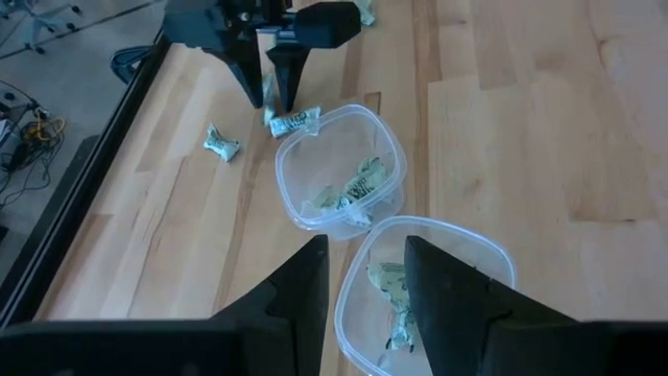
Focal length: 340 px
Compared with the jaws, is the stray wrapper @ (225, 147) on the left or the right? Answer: Left.
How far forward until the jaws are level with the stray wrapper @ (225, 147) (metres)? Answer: 0.249 metres.
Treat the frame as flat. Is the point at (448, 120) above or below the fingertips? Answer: Above.
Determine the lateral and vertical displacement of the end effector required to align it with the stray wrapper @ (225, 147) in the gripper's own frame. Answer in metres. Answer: Left 0.127 metres / down 0.022 metres.
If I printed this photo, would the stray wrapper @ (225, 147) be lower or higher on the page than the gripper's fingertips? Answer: Higher.
